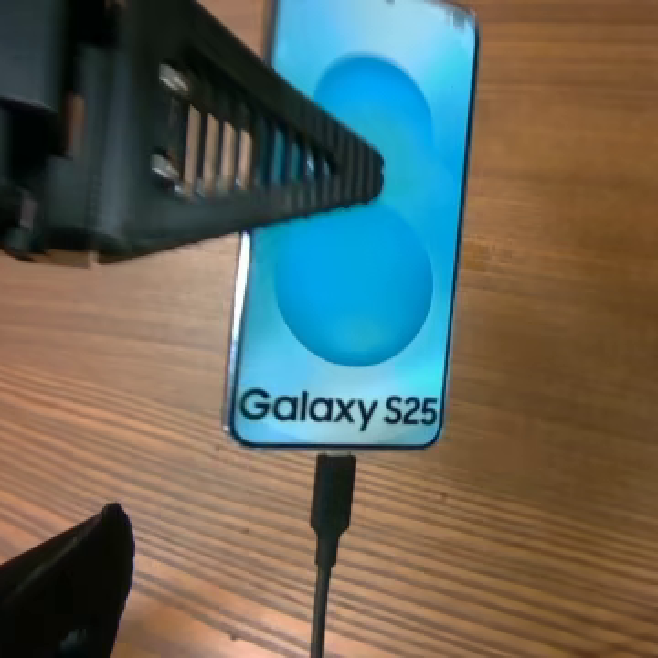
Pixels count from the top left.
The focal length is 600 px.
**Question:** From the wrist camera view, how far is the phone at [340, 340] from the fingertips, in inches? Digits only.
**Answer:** 3.6

